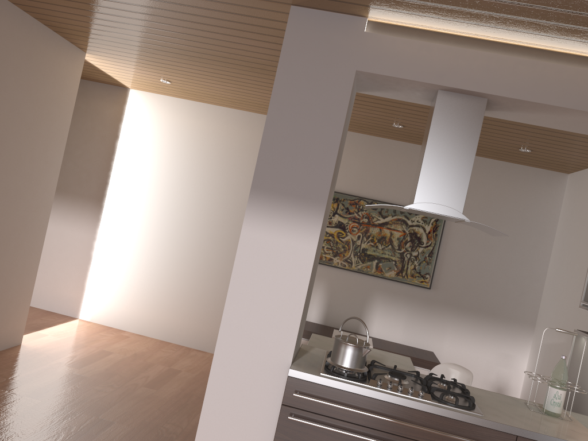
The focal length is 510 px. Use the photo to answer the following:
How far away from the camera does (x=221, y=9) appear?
289cm

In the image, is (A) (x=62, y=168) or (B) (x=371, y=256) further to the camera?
(A) (x=62, y=168)

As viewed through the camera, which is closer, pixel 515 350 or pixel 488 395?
pixel 488 395

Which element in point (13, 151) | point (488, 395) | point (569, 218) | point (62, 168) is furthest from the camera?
point (62, 168)

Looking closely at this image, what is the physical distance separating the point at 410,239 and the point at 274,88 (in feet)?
10.4

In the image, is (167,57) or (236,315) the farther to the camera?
(167,57)

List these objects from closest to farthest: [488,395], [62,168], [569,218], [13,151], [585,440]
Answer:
1. [585,440]
2. [488,395]
3. [13,151]
4. [569,218]
5. [62,168]

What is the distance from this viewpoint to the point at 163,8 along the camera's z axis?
3080 mm

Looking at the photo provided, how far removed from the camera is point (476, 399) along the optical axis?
2677 mm

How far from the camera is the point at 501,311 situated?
207 inches

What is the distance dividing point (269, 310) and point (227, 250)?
122 inches

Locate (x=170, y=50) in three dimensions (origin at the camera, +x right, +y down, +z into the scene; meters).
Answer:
(-0.95, -1.31, 3.92)

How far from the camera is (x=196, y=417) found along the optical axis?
3869 millimetres

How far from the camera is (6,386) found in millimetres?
3692

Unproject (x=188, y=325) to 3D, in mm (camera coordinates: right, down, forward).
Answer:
(-1172, 1166, 5666)

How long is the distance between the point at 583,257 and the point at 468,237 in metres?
1.12

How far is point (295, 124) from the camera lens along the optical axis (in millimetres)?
2606

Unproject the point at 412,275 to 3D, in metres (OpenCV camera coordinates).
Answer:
(1.24, 0.58, 5.37)

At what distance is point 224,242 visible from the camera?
5642 mm

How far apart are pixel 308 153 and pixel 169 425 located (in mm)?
2301

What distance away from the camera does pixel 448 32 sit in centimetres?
254

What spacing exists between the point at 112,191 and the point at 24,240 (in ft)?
5.21

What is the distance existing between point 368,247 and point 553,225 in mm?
1898
